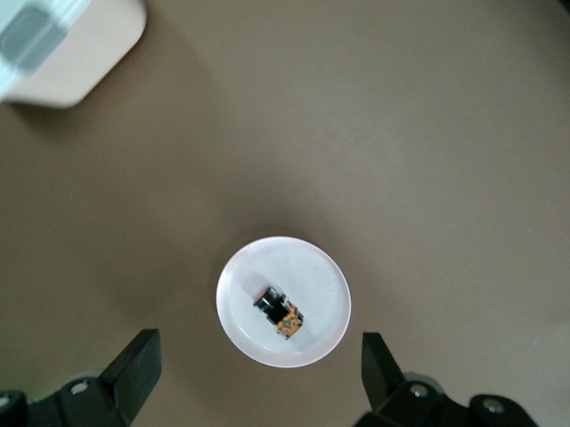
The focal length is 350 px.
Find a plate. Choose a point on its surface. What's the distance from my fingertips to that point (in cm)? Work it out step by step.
Where the fingertips would meet: at (264, 340), depth ≈ 16.4 cm
Plate: at (289, 264), depth ≈ 47.6 cm
Ahead = object depth − fingertip depth = 47.6 − 16.4 = 31.2 cm
Right of the fingertips ≈ 1.4 cm
Down from the fingertips ≈ 0.9 cm
Distance = √(ahead² + right² + down²) = √(31.2² + 1.4² + 0.9²) = 31.2 cm
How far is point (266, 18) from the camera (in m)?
0.449
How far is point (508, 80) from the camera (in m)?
0.421
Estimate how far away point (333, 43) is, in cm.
44.2
